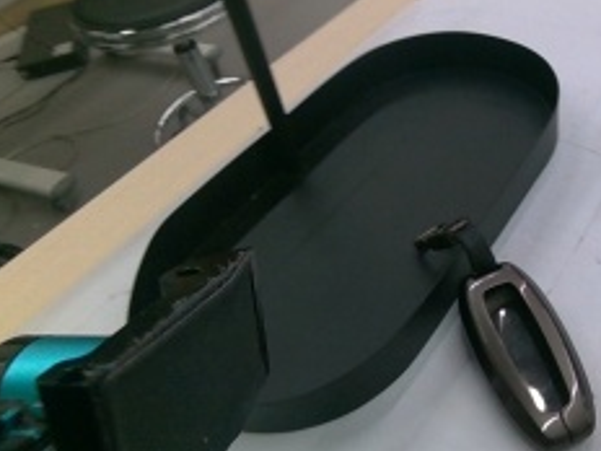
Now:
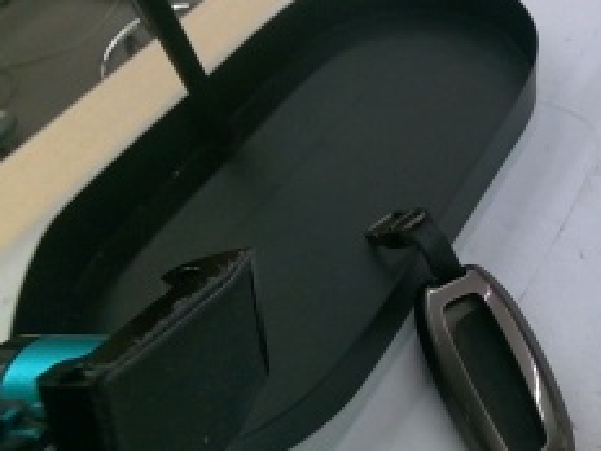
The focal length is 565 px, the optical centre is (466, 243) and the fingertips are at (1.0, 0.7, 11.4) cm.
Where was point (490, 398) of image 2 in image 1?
[523, 369]
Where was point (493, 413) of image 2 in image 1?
[527, 380]
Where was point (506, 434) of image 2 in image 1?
[537, 397]
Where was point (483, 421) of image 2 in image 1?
[518, 386]
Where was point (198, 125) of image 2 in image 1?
[274, 156]
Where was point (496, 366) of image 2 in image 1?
[527, 345]
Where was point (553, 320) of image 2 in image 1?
[573, 311]
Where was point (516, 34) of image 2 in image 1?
[540, 86]
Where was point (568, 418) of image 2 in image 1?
[589, 387]
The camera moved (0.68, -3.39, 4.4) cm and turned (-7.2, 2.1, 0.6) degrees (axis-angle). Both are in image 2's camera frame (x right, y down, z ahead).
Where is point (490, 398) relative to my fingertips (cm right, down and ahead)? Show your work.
Same point in image 1: (523, 369)
Lens distortion: small
With the camera's turn undone = (523, 369) rotated by (7.2, -2.1, -0.6) degrees = (502, 295)
Parallax in y = 295 - 398 = -103 px
Pixels from centre = 295 - 243 = 52 px
Depth = (focal length * move down - pixels from centre * move ahead) / parallax = (565 * (-3.39) - 52 * 4.4) / (-103) = (-1915.35 - 228.8) / (-103) = -2144.15 / (-103) = 20.8 cm
Right of the camera = (x - centre x) * depth / focal length = (490 - 466) * 20.8 / 565 = 0.9 cm
Down from the camera = (y - centre y) * depth / focal length = (398 - 243) * 20.8 / 565 = 5.7 cm
From the fingertips = (right, down, depth) - fingertips = (0.9, 5.7, 20.8) - (1.0, 0.7, 11.4) = (-0.1, 5.0, 9.4) cm
Between the fingers? no
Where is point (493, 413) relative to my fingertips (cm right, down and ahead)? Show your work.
Same point in image 1: (527, 380)
Lens distortion: small
With the camera's turn undone = (527, 380) rotated by (7.2, -2.1, -0.6) degrees = (506, 306)
Parallax in y = 306 - 413 = -107 px
Pixels from centre = 306 - 243 = 63 px
Depth = (focal length * move down - pixels from centre * move ahead) / parallax = (565 * (-3.39) - 63 * 4.4) / (-107) = (-1915.35 - 277.2) / (-107) = -2192.55 / (-107) = 20.5 cm
Right of the camera = (x - centre x) * depth / focal length = (493 - 466) * 20.5 / 565 = 1.0 cm
Down from the camera = (y - centre y) * depth / focal length = (413 - 243) * 20.5 / 565 = 6.2 cm
From the fingertips = (right, down, depth) - fingertips = (1.0, 6.2, 20.5) - (1.0, 0.7, 11.4) = (0.0, 5.5, 9.1) cm
Between the fingers? no
